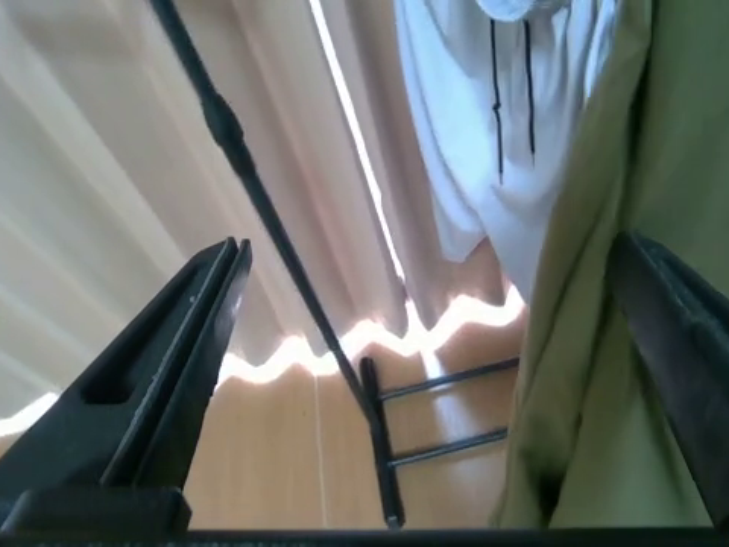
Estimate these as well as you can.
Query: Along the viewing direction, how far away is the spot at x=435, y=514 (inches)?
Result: It's about 40.6 inches away.
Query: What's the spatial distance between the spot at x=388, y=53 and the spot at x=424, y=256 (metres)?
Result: Looks like 0.449 metres.
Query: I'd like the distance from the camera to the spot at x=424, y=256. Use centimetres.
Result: Somewhere near 107.8 centimetres.
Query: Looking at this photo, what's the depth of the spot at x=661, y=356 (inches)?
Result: About 4.7 inches.
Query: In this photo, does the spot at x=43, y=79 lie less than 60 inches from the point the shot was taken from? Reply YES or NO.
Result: YES.
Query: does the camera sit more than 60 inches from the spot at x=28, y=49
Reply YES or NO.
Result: NO.
